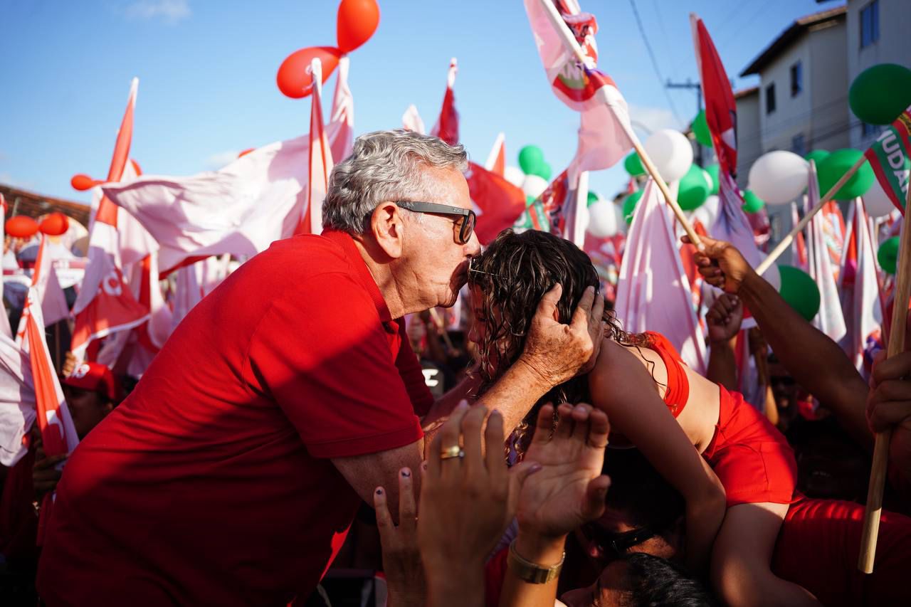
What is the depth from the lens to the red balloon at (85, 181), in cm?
637.1
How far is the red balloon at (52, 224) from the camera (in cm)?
648.4
